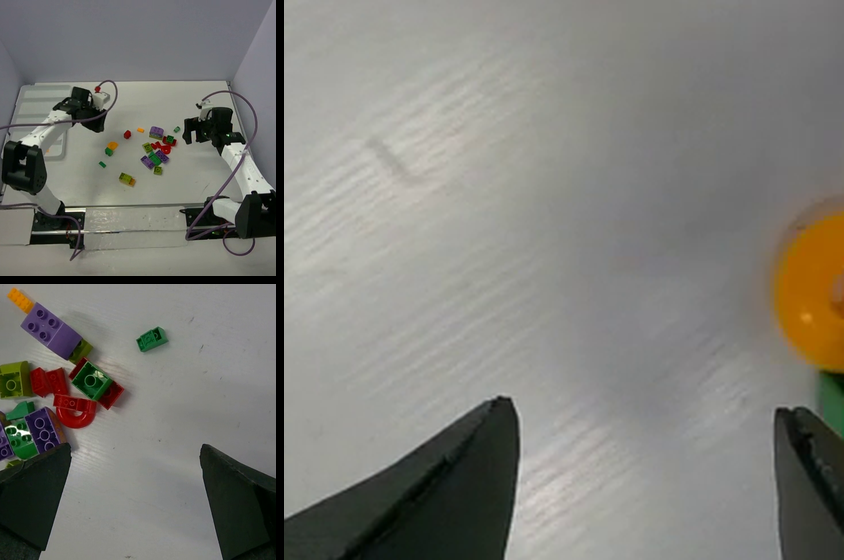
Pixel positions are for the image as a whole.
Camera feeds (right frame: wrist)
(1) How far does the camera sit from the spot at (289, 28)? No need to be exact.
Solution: 25cm.
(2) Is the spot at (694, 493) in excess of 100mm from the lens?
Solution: Yep.
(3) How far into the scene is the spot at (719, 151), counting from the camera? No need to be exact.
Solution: 25cm.
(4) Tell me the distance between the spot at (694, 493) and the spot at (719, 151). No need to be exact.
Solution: 10cm.
